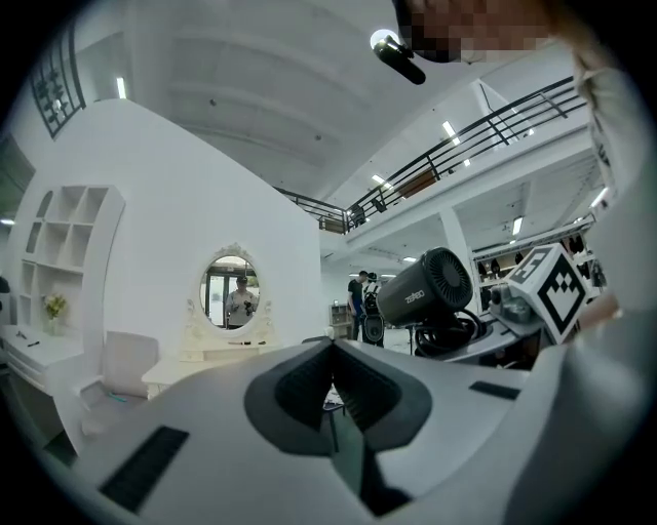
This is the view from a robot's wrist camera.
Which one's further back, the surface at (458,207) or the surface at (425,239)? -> The surface at (425,239).
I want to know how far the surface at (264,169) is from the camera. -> 4.55 m.
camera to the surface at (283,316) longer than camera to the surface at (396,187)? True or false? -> False.
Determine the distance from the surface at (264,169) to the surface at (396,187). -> 4.21 m.
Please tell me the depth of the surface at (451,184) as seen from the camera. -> 1.73 m.
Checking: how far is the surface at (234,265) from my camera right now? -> 1.07 m.
